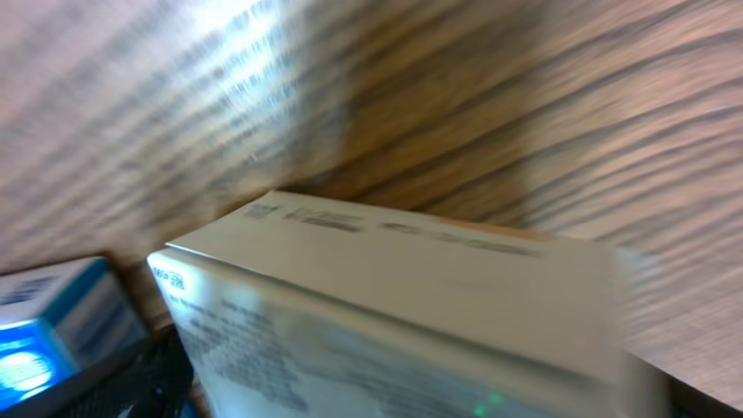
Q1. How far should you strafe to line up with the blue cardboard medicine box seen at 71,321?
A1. Left by 2.6 inches.

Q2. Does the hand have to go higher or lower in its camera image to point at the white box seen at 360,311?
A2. Up.

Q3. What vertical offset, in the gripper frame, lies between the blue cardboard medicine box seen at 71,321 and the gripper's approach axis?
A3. Up by 0.5 inches.

